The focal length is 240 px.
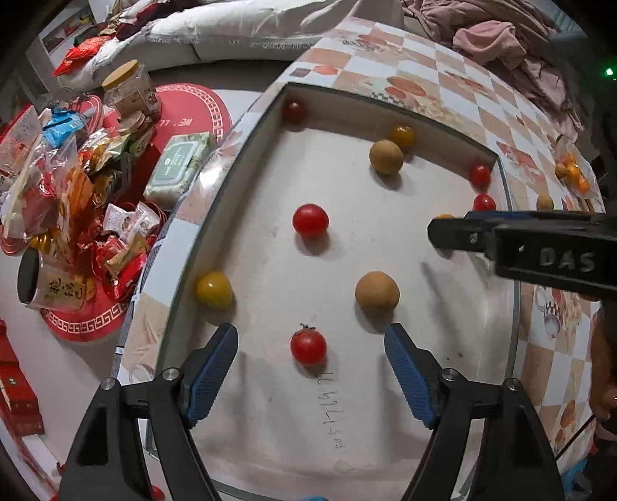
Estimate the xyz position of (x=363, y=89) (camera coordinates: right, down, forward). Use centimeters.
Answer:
(6.0, -19.8, 21.3)

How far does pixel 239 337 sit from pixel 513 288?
0.623 ft

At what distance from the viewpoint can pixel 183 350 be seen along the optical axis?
0.123 metres

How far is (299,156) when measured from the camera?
0.176 metres

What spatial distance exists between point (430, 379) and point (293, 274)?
0.100 meters

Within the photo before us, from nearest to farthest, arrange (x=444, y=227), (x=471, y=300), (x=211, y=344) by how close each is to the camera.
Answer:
(x=211, y=344) < (x=444, y=227) < (x=471, y=300)

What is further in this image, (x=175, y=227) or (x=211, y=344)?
(x=175, y=227)

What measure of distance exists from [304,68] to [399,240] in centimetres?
24.7

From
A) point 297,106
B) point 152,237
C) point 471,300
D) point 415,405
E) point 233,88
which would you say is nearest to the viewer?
point 415,405

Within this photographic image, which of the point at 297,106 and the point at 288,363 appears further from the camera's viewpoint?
the point at 297,106

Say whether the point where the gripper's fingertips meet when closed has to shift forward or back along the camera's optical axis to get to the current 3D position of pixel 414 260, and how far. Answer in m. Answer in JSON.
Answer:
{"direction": "forward", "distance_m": 0.024}

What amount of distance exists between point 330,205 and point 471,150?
15.1cm

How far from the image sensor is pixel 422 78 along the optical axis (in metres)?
0.236

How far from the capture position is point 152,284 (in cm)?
14.8

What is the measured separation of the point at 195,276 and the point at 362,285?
9.3 cm

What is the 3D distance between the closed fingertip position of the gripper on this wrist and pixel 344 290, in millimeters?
31

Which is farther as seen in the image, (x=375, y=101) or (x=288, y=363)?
(x=375, y=101)

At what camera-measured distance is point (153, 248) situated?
162mm

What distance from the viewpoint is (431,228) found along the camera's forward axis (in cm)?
13.4

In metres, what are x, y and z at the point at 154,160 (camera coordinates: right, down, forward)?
(-0.309, -0.203, 0.361)

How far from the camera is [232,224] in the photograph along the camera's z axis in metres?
0.155

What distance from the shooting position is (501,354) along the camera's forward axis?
11.7 centimetres

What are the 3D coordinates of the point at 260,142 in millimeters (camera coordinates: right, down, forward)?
(-38, -91, 160)

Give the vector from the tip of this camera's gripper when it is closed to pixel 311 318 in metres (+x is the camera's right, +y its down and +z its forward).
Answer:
(0.001, -0.002, 0.009)

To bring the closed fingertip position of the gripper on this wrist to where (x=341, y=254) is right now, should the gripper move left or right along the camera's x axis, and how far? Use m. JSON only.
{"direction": "right", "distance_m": 0.020}

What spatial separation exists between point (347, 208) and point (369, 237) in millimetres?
26

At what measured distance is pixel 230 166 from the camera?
0.130 meters
